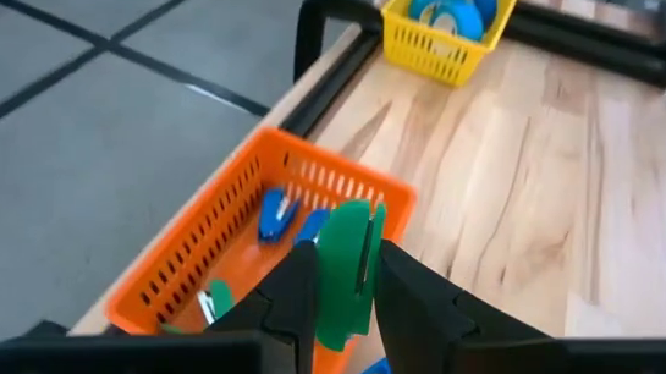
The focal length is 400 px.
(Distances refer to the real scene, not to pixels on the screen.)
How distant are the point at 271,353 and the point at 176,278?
0.686ft

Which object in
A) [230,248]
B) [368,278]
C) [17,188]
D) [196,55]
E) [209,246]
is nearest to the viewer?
[368,278]

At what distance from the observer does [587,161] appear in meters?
0.37

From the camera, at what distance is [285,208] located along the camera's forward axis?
0.917ft

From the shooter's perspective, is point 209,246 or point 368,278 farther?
point 209,246

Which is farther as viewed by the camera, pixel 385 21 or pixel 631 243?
pixel 385 21

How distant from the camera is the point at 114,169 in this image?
134.4 cm

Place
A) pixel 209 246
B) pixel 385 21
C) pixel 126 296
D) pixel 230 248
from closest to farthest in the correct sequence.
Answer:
1. pixel 126 296
2. pixel 209 246
3. pixel 230 248
4. pixel 385 21

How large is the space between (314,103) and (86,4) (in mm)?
2204

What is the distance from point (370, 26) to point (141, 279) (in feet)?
1.15

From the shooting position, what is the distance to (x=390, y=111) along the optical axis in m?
0.38

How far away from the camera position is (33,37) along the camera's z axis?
68.57 inches

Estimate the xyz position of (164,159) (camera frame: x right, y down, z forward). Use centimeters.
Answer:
(-61.0, -9.9, 139.7)

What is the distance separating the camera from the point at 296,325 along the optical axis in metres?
0.06

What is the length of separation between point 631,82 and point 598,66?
0.125ft

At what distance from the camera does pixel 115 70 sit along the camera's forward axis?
1664 millimetres

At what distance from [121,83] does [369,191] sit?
1.69 m

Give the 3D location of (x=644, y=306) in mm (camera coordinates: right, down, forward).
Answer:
(218, 84, 285)

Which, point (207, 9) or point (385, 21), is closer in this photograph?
point (385, 21)

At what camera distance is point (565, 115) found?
1.351 feet

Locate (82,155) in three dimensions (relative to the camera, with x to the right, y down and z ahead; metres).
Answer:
(-0.898, -0.112, 1.364)

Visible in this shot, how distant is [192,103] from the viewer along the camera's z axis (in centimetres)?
159.0

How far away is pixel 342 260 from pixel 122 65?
6.317 ft
